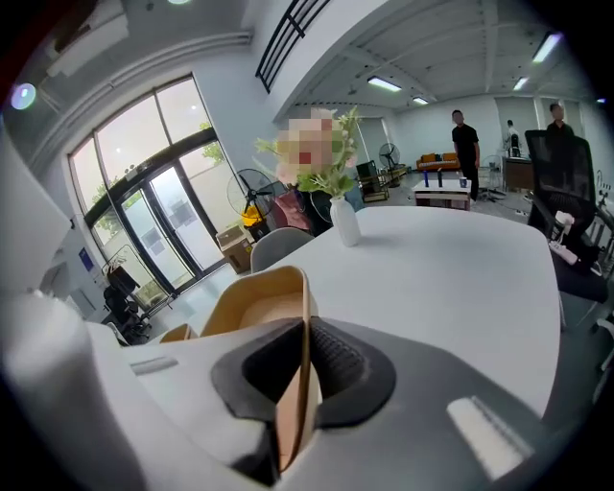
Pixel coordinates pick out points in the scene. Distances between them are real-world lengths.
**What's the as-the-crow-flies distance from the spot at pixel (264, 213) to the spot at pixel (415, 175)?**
Estimated: 5.46 m.

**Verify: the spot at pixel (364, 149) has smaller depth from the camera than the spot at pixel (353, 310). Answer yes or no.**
No

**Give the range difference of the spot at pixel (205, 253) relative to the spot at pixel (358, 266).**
Looks like 2.43 m.

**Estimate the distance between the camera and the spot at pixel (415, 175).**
It's 4.27 m away.

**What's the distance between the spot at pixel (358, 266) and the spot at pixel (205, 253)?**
That's roughly 3.32 m.

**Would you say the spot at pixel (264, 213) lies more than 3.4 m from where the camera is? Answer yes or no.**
No

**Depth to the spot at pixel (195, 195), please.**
Estimated at 2.38 m.

